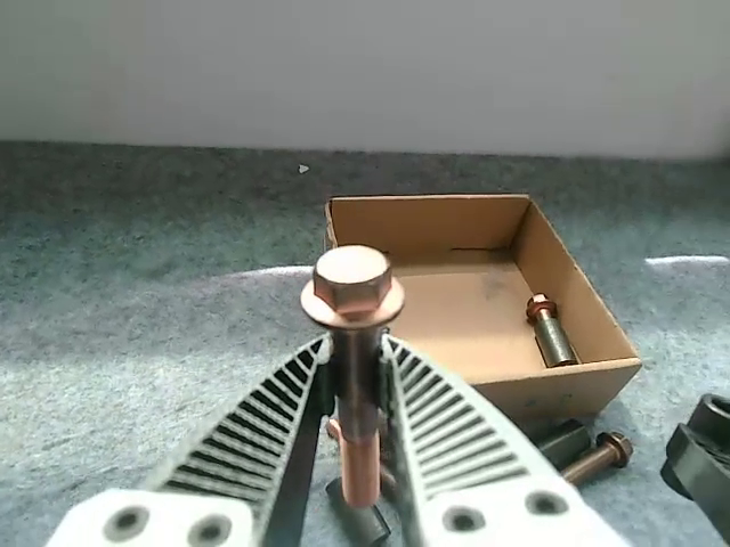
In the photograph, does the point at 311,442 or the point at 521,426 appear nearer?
the point at 311,442

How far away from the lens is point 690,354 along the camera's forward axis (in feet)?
1.19

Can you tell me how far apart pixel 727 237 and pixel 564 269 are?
231mm

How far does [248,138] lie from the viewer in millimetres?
465

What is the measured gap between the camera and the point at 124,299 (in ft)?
1.09

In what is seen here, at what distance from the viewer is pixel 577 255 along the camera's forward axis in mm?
422

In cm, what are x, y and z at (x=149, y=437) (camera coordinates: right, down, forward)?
(-11.2, 8.5, 26.9)

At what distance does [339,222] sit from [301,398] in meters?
0.26

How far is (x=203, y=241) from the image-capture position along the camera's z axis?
1.244 feet

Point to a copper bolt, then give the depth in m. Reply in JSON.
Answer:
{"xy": [354, 298], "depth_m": 0.104}

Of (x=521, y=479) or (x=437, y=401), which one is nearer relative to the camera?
(x=521, y=479)

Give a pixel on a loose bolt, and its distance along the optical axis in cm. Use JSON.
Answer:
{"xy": [600, 457], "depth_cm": 28.3}

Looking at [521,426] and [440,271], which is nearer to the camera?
[521,426]

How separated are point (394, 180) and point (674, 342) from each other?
0.26 metres

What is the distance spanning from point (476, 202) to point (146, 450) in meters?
0.26

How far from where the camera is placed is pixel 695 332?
0.38 metres

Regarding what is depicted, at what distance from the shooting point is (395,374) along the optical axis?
0.371 feet

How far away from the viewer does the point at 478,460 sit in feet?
0.29

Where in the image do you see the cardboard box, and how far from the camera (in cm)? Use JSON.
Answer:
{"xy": [569, 298], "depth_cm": 34.3}

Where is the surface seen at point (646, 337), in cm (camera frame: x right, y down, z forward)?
(19.9, 4.6, 36.7)
